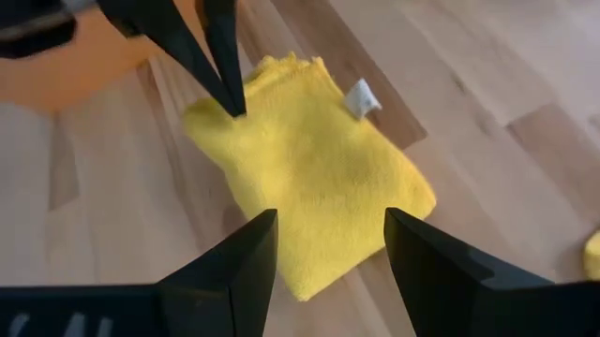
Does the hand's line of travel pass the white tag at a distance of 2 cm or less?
no
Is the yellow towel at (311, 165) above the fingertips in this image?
yes
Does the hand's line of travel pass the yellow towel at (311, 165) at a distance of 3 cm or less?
yes
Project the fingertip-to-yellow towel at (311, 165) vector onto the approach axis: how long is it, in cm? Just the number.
9.6
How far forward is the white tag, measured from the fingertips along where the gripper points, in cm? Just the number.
11.2
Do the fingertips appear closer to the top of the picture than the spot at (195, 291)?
yes
